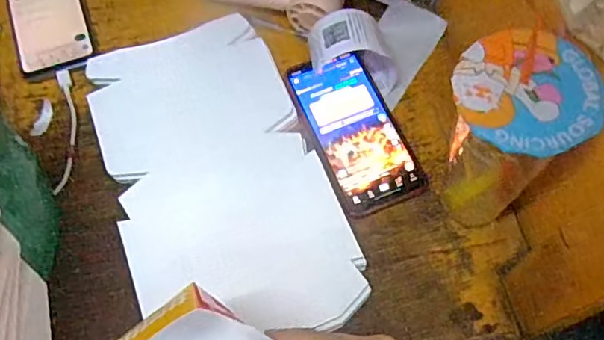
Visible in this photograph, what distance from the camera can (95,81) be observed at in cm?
56.0

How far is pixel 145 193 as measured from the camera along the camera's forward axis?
19.83 inches

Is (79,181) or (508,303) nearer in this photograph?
(508,303)

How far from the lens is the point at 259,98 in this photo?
0.543 metres

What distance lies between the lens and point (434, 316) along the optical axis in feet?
1.502

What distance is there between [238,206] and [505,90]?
25.4cm

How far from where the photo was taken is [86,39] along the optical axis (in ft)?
1.906

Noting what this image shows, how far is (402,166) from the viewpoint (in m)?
0.504

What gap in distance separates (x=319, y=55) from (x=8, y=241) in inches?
11.91

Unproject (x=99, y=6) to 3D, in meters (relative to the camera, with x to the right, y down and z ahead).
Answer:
(-0.213, -0.173, 0.604)

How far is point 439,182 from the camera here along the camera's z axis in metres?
0.500

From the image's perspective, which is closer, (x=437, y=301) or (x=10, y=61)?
(x=437, y=301)

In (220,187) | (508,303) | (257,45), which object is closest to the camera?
(508,303)

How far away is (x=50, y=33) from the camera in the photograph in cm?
57.7

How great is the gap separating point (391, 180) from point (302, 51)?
17.1 centimetres

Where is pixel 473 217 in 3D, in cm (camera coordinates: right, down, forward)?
(15.2, 4.2, 48.9)

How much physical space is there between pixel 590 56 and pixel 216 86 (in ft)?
1.103

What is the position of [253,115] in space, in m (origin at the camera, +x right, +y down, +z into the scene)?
(-0.046, -0.052, 0.537)

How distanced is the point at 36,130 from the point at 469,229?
41.5 centimetres

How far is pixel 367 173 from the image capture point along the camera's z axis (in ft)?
1.655

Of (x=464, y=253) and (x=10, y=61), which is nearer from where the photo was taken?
(x=464, y=253)

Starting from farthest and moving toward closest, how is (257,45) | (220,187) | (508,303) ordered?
(257,45)
(220,187)
(508,303)

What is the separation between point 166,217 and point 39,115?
0.174 meters
